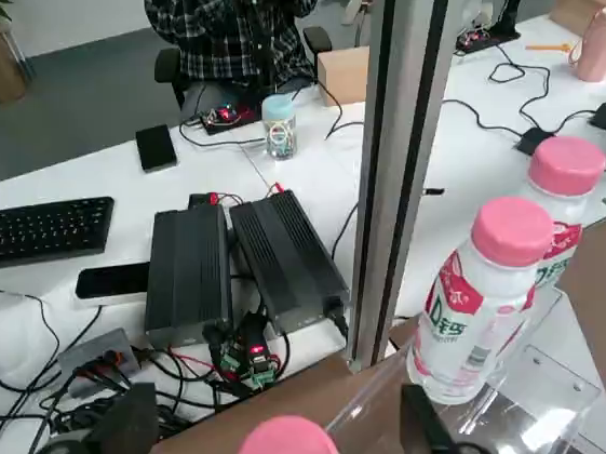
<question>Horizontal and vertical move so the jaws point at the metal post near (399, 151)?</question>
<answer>right by 7.4 cm and up by 10.5 cm</answer>
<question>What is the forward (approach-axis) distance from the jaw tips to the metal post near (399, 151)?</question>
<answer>about 16.0 cm</answer>
